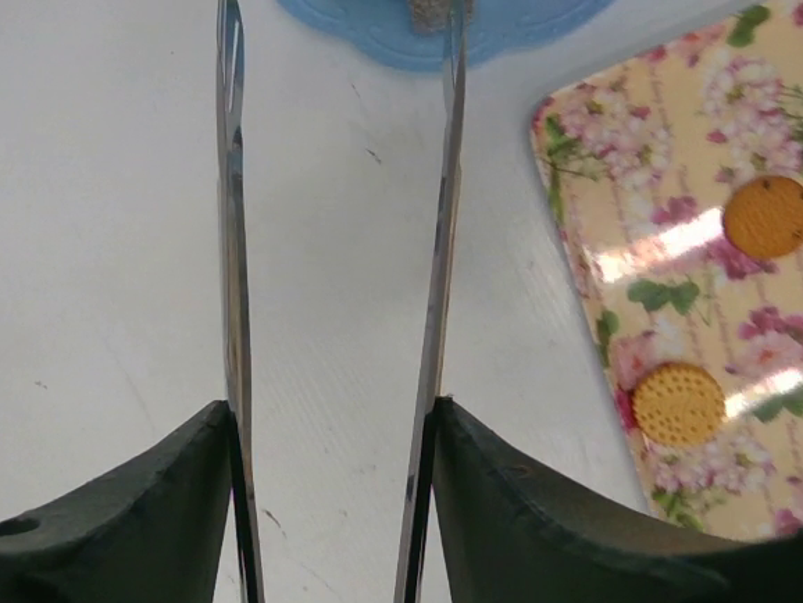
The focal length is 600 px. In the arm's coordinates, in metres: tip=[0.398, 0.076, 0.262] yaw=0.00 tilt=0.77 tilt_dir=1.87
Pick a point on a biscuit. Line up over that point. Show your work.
Biscuit: pixel (771, 204)
Spot straight below the gripper: (442, 309)
Error right in the picture ≈ 0.171 m
Error up in the picture ≈ 0.060 m
Picture right, in the arm's axes = (cos(yaw), sin(yaw)) = (cos(0.00), sin(0.00)) = (1.000, 0.000)
Picture up, in the arm's axes = (-sin(yaw), cos(yaw)) = (0.000, 1.000)
Move = error right * picture right + error up * picture up = 0.171 * (1.000, 0.000) + 0.060 * (0.000, 1.000) = (0.171, 0.060) m
Goal = tip + move = (0.398, 0.076) + (0.171, 0.060) = (0.569, 0.136) m
Distance to move = sqrt(0.171^2 + 0.060^2) = 0.181 m
Lined up before the move (within 0.02 m)? 0.181 >= 0.02, so no
